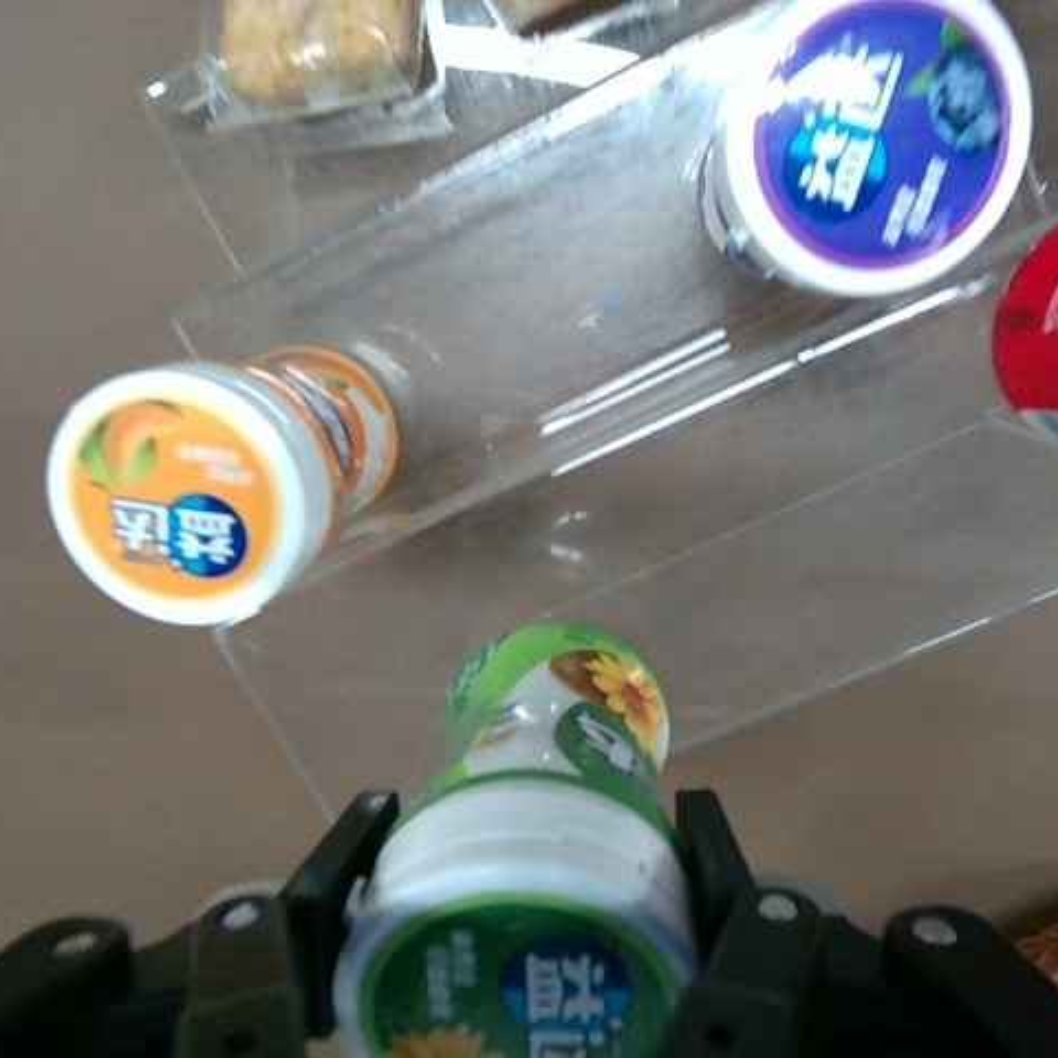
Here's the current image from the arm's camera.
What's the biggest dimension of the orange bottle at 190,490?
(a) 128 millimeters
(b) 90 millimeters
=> b
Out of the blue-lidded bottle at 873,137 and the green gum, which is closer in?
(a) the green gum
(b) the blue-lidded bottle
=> a
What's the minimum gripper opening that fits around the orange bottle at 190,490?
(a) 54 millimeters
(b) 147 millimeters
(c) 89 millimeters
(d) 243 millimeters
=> a
